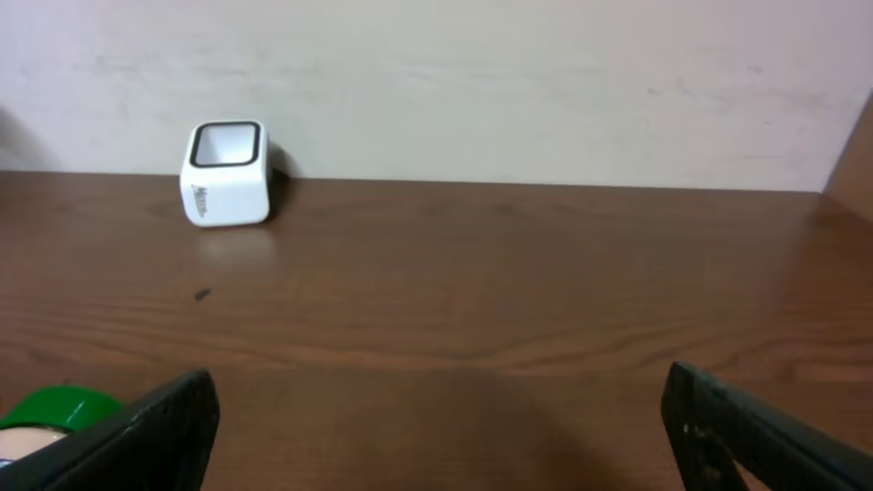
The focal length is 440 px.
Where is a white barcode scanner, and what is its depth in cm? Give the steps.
Pixel: (228, 175)
Endpoints: (180, 173), (270, 173)
Size in pixels = 270 − 180 = 90 px
Real size ≈ 9.0 cm
Depth = focal length × real size ÷ size in pixels = 440 × 9.0 ÷ 90 = 44.0 cm
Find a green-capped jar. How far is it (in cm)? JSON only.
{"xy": [48, 415], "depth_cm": 20.6}
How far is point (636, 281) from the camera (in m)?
0.414
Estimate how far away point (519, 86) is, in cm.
54.9
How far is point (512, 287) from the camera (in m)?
0.404
